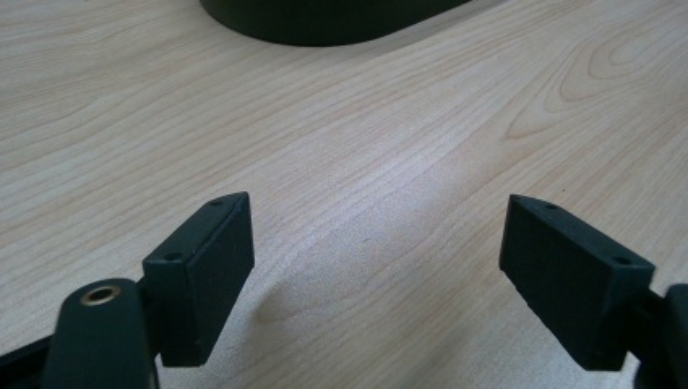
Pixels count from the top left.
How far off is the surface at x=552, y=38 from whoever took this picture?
I'd estimate 8.2in.
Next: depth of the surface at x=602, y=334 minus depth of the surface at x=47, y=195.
Close to -2.6in.
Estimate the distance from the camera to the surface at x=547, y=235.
It's roughly 3.1in from the lens.
